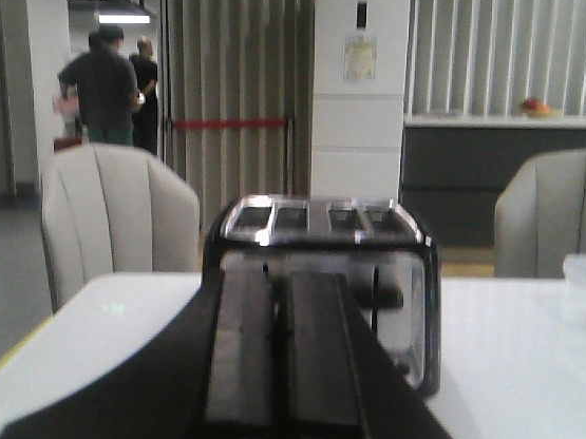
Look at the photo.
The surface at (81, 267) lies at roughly 1.428 metres from the camera.
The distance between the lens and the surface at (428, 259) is 0.540 metres.
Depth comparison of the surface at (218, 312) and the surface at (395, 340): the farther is the surface at (395, 340).
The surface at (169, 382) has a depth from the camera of 0.075 metres.
